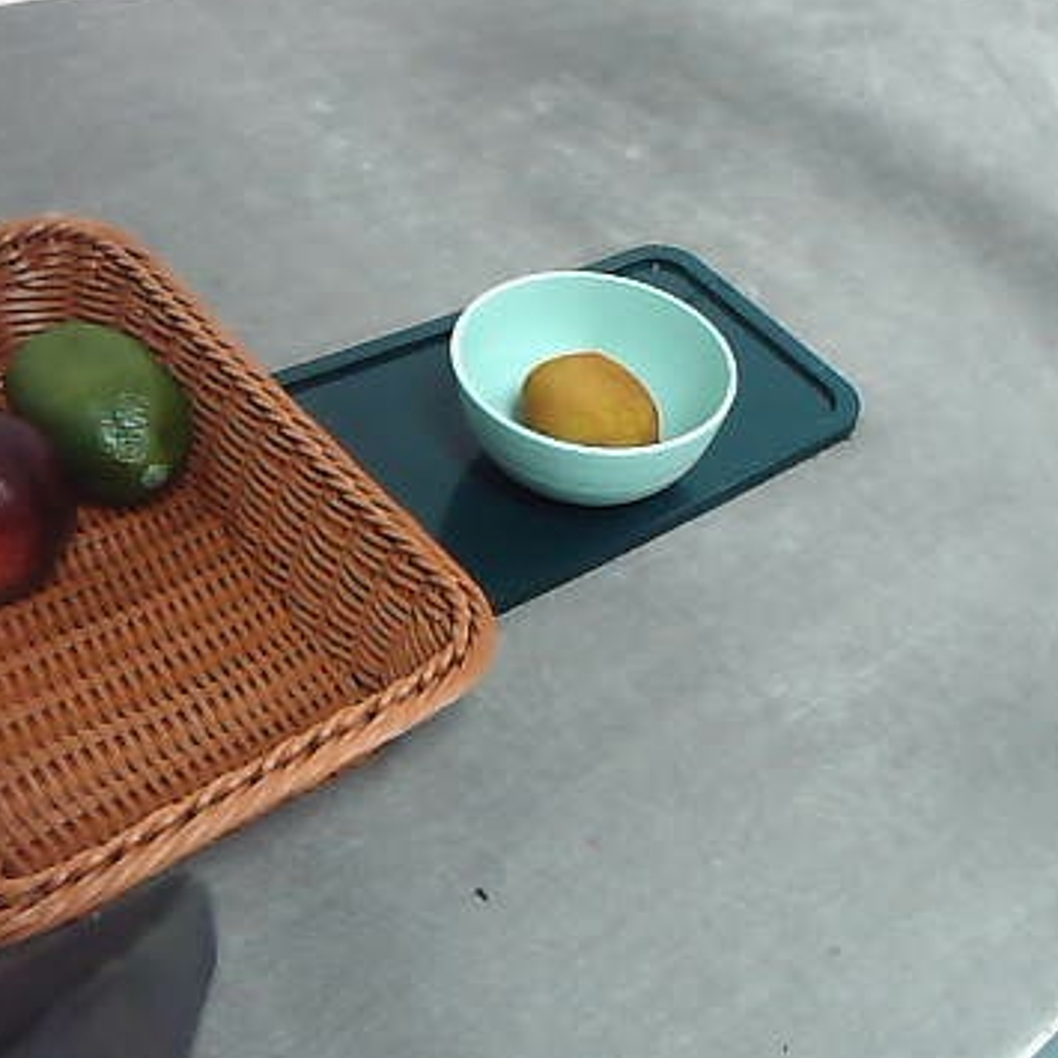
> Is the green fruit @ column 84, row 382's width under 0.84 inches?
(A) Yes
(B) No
(B)
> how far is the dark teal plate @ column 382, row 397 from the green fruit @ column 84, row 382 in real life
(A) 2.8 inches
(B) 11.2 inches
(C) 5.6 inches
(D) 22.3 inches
(C)
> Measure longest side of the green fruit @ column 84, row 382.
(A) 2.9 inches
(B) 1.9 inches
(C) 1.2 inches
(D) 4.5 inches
(A)
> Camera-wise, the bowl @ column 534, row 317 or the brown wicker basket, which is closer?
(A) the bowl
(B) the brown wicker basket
(B)
